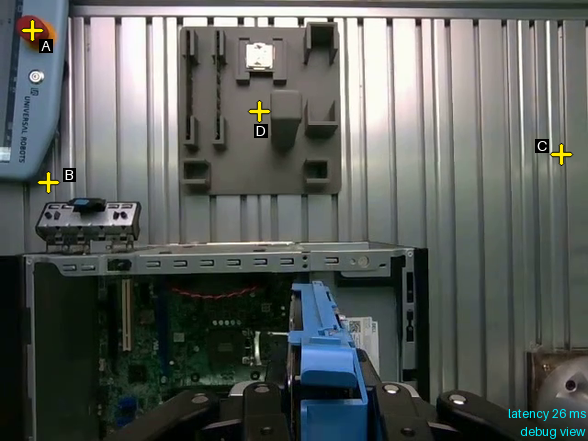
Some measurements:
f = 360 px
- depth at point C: 49.4 cm
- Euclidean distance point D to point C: 41.6 cm
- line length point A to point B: 17.6 cm
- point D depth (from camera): 46.6 cm
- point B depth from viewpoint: 45.9 cm
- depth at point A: 41.0 cm
